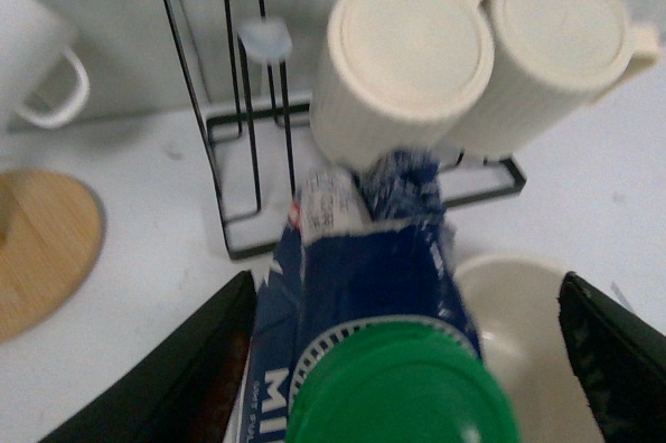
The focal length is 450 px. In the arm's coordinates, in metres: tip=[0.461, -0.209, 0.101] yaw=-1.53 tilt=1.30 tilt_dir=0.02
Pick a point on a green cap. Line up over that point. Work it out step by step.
Green cap: pixel (393, 388)
Spot straight below the gripper: (397, 275)
Error right in the image: about -0.007 m
Error up in the image: about -0.036 m
Image right, in the arm's axes = (cos(yaw), sin(yaw)) = (cos(-1.53), sin(-1.53)) = (0.041, -0.999)
Image up, in the arm's axes = (-sin(yaw), cos(yaw)) = (0.999, 0.041)
Move = error right * image right + error up * image up = -0.007 * (0.041, -0.999) + (-0.036) * (0.999, 0.041) = (-0.036, 0.006) m
Target = tip + move = (0.461, -0.209) + (-0.036, 0.006) = (0.425, -0.203) m
Length of the move = sqrt((-0.036)^2 + 0.006^2) = 0.036 m
Lined up before the move (within 0.02 m)? 0.036 >= 0.02, so no
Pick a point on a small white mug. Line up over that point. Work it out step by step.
Small white mug: pixel (33, 58)
Spot straight below the gripper: (397, 275)
Error right in the image: about -0.159 m
Error up in the image: about 0.130 m
Image right, in the arm's axes = (cos(yaw), sin(yaw)) = (cos(-1.53), sin(-1.53)) = (0.041, -0.999)
Image up, in the arm's axes = (-sin(yaw), cos(yaw)) = (0.999, 0.041)
Move = error right * image right + error up * image up = -0.159 * (0.041, -0.999) + 0.130 * (0.999, 0.041) = (0.123, 0.164) m
Target = tip + move = (0.461, -0.209) + (0.123, 0.164) = (0.584, -0.045) m
Length of the move = sqrt(0.123^2 + 0.164^2) = 0.205 m
Lined up before the move (within 0.02 m)? 0.205 >= 0.02, so no
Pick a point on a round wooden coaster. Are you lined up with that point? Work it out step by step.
Round wooden coaster: pixel (39, 246)
Spot straight below the gripper: (397, 275)
Error right in the image: about -0.191 m
Error up in the image: about 0.106 m
Image right, in the arm's axes = (cos(yaw), sin(yaw)) = (cos(-1.53), sin(-1.53)) = (0.041, -0.999)
Image up, in the arm's axes = (-sin(yaw), cos(yaw)) = (0.999, 0.041)
Move = error right * image right + error up * image up = -0.191 * (0.041, -0.999) + 0.106 * (0.999, 0.041) = (0.098, 0.195) m
Target = tip + move = (0.461, -0.209) + (0.098, 0.195) = (0.559, -0.014) m
Length of the move = sqrt(0.098^2 + 0.195^2) = 0.218 m
Lined up (within 0.02 m)? 0.218 >= 0.02, so no
